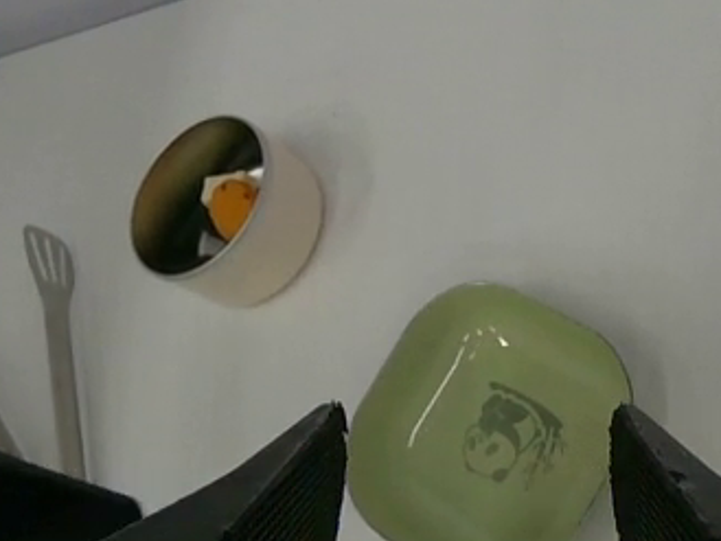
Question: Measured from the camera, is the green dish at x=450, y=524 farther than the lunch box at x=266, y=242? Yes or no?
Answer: No

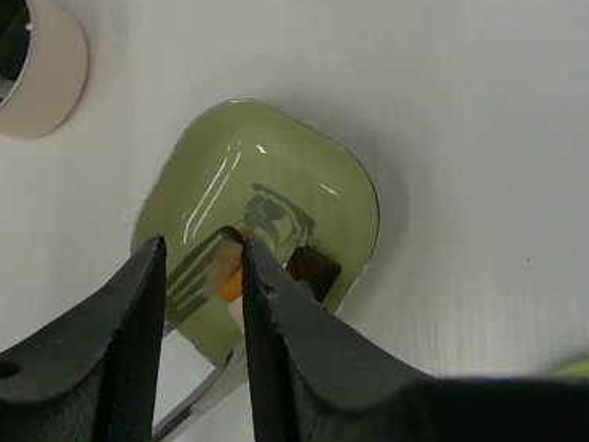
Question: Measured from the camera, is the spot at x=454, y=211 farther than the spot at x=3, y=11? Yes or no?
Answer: No

